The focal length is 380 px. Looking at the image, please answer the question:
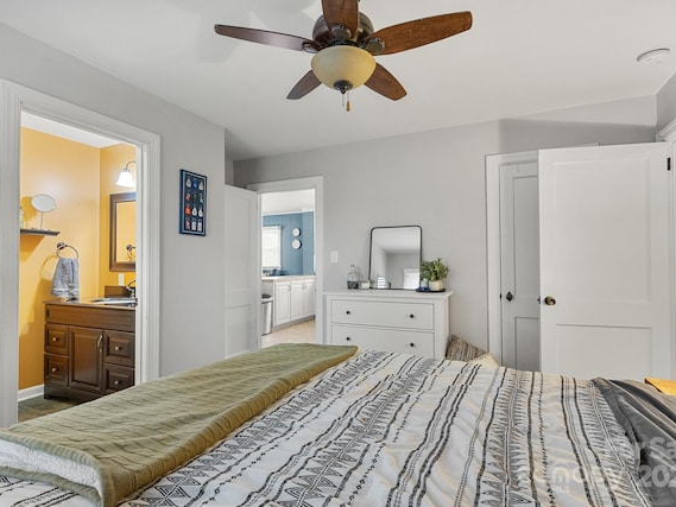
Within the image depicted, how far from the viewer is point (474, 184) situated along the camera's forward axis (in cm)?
337

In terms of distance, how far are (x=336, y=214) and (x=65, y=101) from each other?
2415mm

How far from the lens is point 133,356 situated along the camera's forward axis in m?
2.86

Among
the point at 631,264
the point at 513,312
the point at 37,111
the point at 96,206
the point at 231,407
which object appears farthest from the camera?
the point at 96,206

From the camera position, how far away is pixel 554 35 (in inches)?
79.5

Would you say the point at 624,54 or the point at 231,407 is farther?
the point at 624,54

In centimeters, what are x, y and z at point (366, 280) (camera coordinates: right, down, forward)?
(29, 28, 382)

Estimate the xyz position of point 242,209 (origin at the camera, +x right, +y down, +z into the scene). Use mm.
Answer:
(-1033, -481, 4152)

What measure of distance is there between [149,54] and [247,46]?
0.60 metres

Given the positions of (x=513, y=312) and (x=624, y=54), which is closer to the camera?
(x=624, y=54)

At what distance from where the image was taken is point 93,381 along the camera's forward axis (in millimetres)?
3110

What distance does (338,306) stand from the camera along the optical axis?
137 inches

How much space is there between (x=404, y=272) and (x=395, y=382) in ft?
7.55

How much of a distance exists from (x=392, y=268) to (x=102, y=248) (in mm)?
3042

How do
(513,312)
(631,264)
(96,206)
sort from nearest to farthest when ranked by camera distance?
(631,264)
(513,312)
(96,206)

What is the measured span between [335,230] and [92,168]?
2629 mm

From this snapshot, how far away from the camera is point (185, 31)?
2.01 metres

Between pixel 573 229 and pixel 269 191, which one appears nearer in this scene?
pixel 573 229

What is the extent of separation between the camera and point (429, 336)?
311cm

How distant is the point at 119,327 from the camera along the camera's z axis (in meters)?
2.95

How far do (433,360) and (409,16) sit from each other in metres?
1.71

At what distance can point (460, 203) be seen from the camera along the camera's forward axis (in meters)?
3.43

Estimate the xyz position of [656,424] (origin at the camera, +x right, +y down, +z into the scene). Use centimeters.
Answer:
(86, 46, 100)
